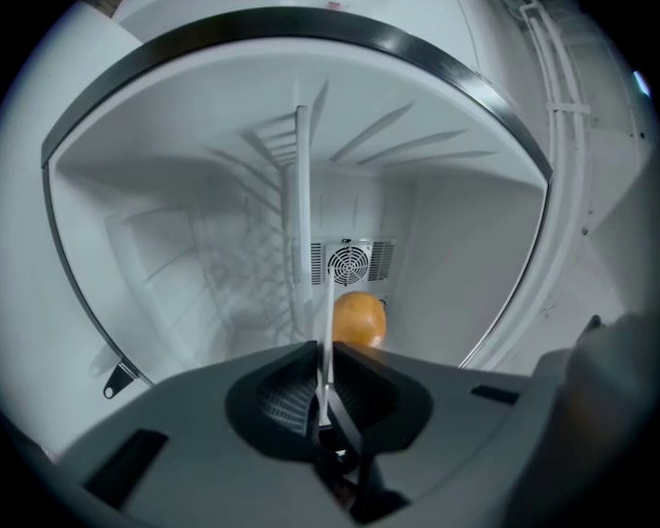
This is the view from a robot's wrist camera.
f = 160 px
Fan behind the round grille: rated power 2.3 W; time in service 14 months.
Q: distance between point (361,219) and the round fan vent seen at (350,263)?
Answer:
8.7 cm
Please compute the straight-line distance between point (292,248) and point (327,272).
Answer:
8.2 cm
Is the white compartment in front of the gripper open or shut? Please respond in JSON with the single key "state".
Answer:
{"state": "open"}
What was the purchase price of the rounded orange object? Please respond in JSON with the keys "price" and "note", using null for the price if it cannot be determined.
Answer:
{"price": null, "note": "The price cannot be determined from the photo."}
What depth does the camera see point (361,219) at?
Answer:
27.8 cm
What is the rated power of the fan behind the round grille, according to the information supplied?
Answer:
2.3 W
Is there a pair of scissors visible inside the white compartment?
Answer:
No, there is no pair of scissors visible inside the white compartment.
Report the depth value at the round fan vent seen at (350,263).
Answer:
30.6 cm
